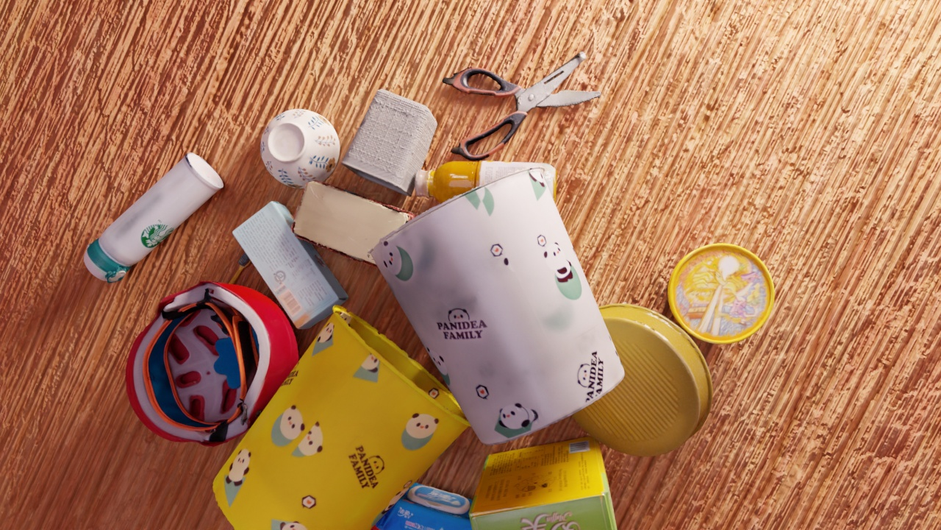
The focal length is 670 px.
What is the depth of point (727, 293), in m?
0.787
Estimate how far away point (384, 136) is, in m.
0.876
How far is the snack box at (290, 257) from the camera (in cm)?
95.8
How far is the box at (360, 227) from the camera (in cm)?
91.3
